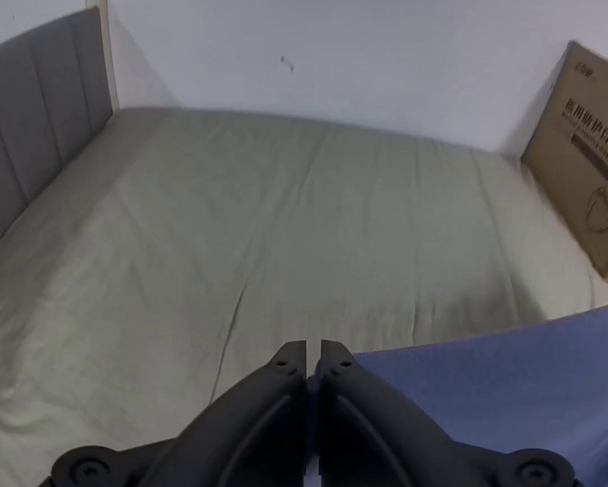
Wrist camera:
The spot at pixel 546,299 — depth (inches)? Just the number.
21.8
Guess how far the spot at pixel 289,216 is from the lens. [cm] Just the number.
63.2
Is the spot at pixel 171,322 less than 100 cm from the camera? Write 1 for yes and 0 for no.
1
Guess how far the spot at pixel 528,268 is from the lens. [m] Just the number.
0.610
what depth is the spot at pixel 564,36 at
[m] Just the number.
0.654
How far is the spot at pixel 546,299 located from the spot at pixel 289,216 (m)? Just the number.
0.588
